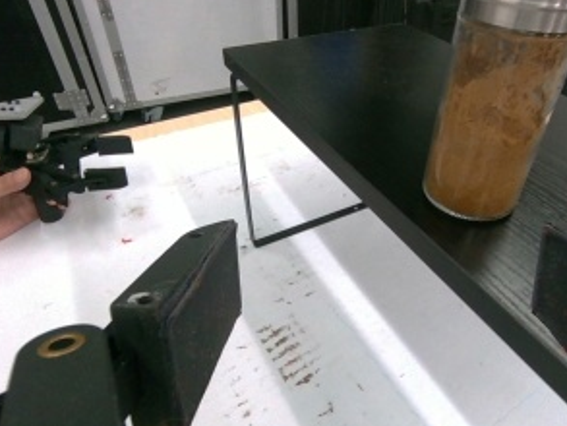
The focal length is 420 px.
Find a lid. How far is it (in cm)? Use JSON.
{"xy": [548, 12], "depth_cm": 13.8}
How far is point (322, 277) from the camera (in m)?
0.454
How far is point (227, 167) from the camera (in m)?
0.607
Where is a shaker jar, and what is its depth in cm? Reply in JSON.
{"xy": [521, 26], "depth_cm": 14.2}
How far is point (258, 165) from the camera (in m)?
0.613
